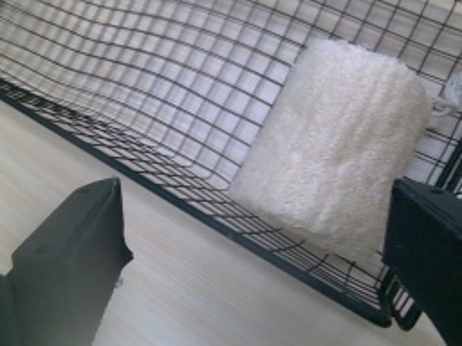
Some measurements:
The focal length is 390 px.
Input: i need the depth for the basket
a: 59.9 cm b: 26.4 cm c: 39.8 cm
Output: b
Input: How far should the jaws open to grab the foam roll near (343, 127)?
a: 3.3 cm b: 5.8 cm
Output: b
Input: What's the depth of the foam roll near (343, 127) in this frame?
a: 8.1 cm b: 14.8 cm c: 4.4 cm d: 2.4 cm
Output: b
